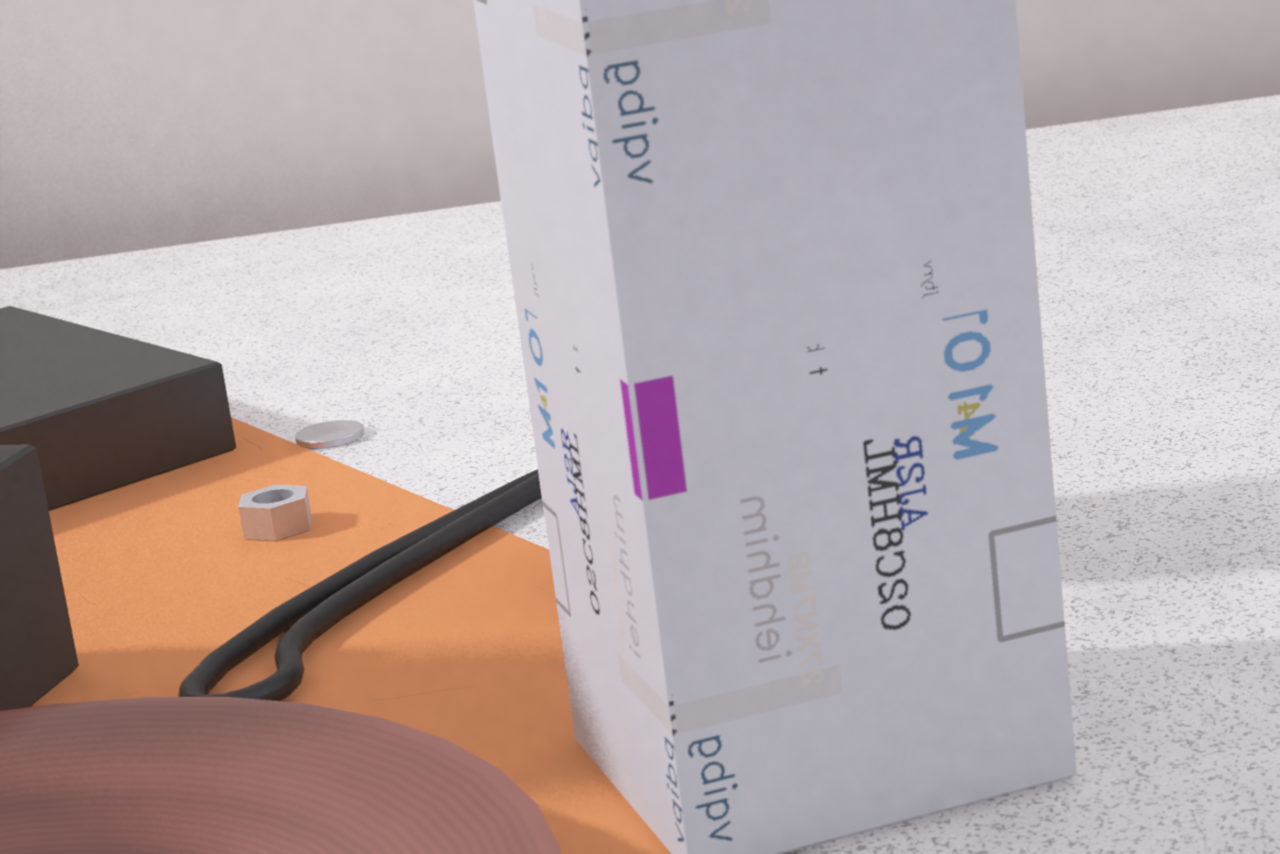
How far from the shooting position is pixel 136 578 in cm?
63.8

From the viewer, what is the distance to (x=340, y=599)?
593 mm

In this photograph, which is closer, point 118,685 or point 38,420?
point 118,685

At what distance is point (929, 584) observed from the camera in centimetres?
45.7

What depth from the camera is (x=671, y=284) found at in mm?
429

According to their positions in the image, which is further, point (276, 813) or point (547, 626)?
point (547, 626)

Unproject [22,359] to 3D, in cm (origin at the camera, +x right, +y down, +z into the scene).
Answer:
(-17.0, -1.9, 74.8)

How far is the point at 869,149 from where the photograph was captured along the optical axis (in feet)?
1.423

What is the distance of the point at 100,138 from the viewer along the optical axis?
3.315ft

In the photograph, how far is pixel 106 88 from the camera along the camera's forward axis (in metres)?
1.005

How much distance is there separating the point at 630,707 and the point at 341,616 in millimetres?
136

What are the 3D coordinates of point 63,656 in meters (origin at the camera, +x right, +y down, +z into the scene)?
(-0.123, 0.049, 0.579)

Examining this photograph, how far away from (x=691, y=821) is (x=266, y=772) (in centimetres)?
8.3

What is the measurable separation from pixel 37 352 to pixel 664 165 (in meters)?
0.372

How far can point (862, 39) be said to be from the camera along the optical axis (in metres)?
0.429

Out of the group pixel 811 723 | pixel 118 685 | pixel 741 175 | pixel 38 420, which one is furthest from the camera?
pixel 38 420

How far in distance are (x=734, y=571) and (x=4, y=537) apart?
0.605ft
